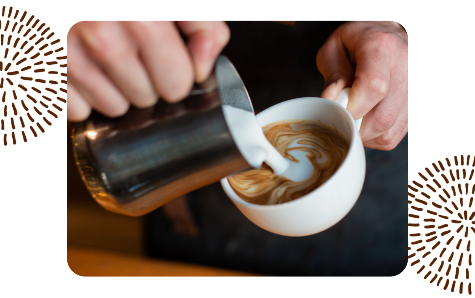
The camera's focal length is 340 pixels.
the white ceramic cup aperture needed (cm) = 10.3
